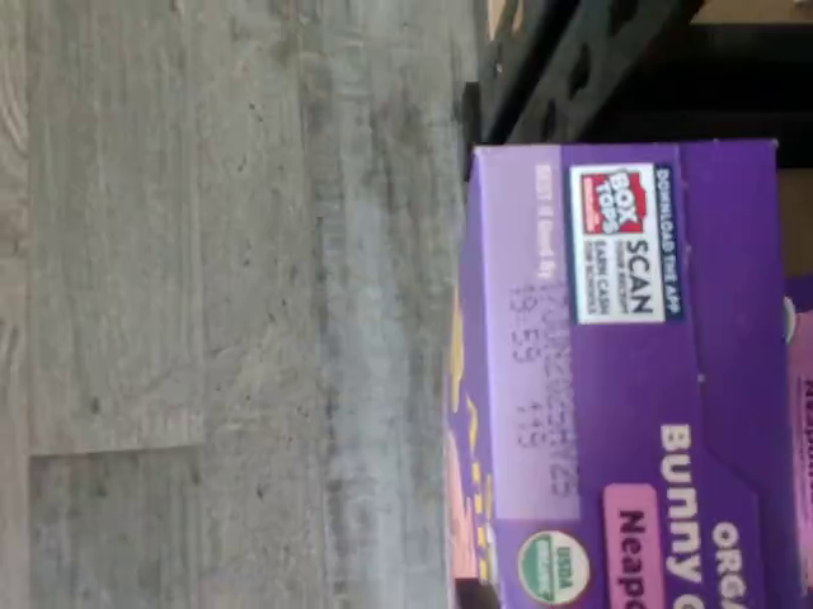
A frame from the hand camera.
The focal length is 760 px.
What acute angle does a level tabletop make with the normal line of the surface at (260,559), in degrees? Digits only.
90
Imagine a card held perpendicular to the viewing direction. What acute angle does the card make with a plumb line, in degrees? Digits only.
80
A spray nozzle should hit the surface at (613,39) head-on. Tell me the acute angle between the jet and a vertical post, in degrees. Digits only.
89
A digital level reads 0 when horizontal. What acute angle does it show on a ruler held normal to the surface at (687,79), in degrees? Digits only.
45
